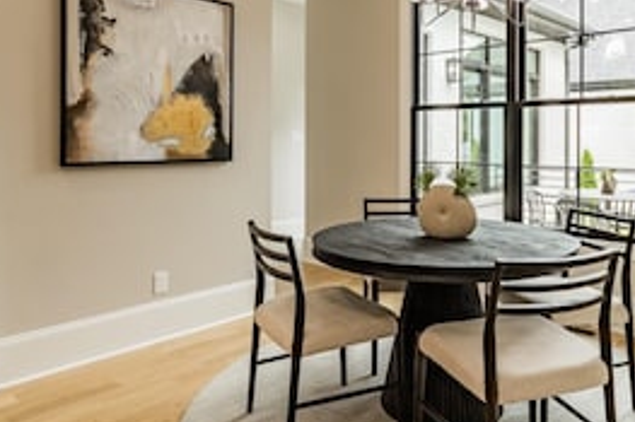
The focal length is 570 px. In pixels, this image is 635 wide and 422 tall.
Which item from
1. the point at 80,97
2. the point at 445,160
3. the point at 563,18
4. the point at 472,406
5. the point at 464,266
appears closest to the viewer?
the point at 464,266

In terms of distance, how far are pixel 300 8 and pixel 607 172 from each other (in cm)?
428

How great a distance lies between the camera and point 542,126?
3842 millimetres

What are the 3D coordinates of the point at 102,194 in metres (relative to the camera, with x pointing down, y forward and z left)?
(-0.12, 3.20, 1.13)

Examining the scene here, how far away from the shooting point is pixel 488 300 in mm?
1687

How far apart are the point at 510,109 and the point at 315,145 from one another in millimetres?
1943

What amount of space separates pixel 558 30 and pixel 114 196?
2.99 metres

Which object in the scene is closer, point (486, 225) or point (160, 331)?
point (486, 225)

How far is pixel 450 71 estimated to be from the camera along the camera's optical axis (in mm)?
4363

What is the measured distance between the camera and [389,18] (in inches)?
176

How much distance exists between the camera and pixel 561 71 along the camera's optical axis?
368 cm

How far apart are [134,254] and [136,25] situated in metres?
1.28

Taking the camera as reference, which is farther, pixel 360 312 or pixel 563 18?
pixel 563 18

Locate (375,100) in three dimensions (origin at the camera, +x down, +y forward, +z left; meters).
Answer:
(-0.96, 4.70, -0.51)

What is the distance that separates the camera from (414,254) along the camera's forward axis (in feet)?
6.87

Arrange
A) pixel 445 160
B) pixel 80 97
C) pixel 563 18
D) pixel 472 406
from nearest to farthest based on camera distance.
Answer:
pixel 472 406 → pixel 80 97 → pixel 563 18 → pixel 445 160

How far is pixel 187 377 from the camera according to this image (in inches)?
118

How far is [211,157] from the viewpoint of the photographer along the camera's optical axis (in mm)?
3583

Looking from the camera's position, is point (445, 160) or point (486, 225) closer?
point (486, 225)

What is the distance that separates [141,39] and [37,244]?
1.19m

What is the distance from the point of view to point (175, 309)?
11.7 ft

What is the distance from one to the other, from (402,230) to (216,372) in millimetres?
1205

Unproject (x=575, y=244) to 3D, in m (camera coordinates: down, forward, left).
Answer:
(0.12, 2.24, -1.05)
